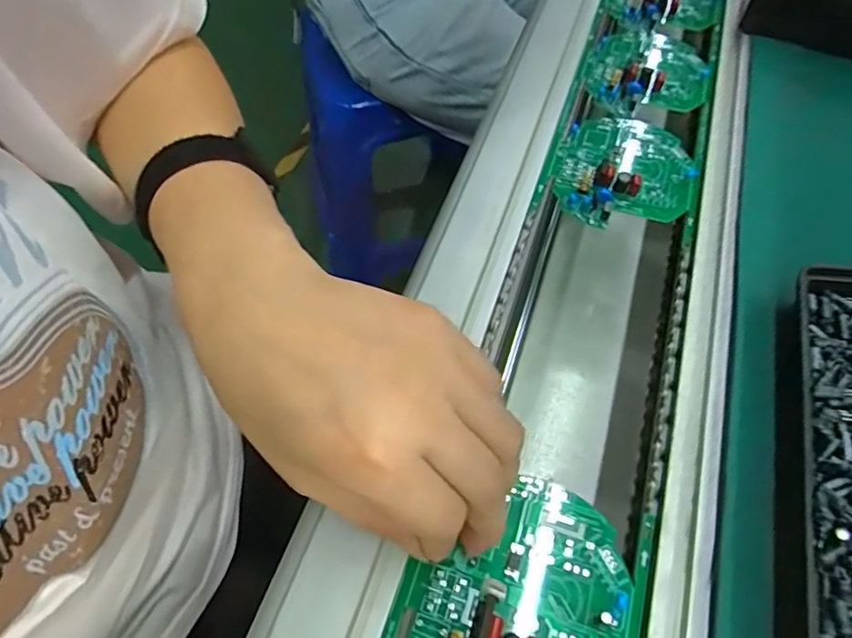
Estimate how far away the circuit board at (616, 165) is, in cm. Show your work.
Endpoints: (550, 172), (697, 172)
Real span ≈ 9.3 cm
Apparent span = 697 - 550 = 147 px
Focal length ≈ 550 px
Depth = focal length × real span / apparent span = 550 × 9.3 / 147 = 34.8 cm
